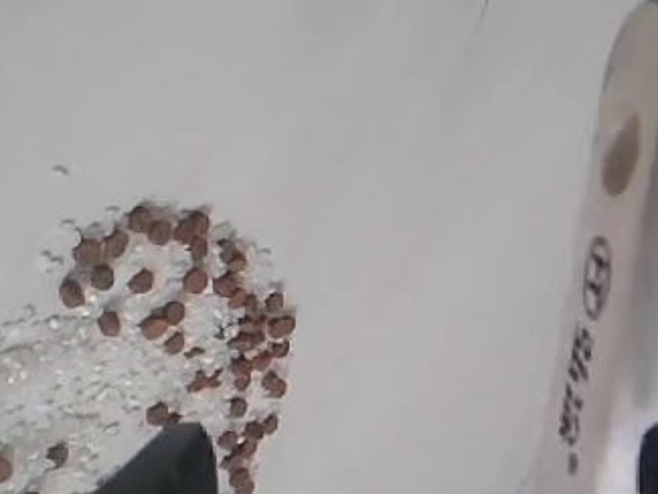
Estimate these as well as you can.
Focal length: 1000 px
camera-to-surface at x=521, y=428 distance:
24.8 inches
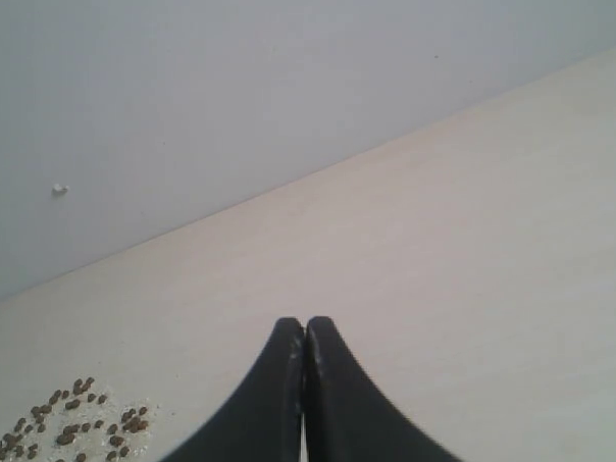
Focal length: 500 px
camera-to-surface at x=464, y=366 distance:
13.4 inches
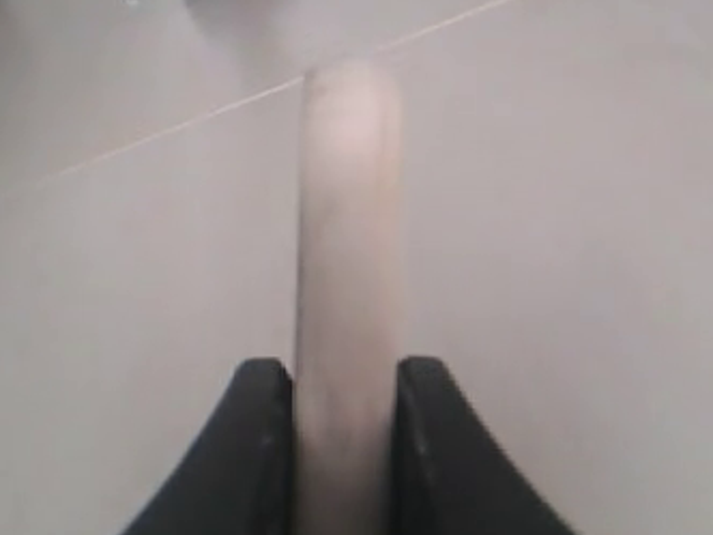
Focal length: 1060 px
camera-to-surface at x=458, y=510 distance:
3.5 inches
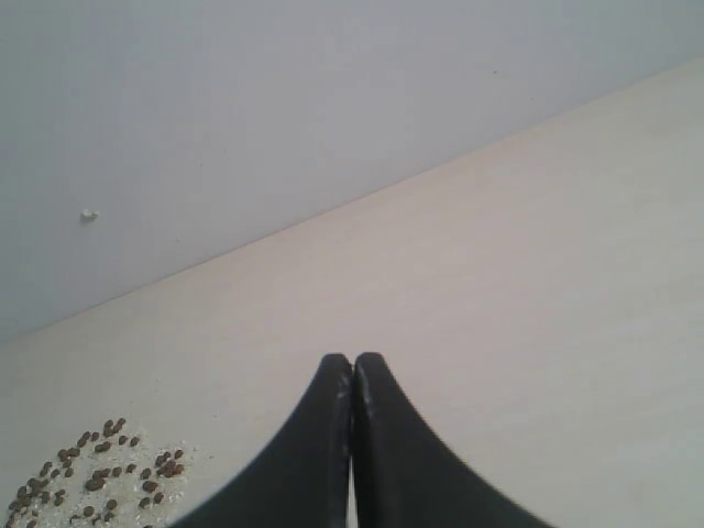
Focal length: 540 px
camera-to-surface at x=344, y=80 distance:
24.8 inches
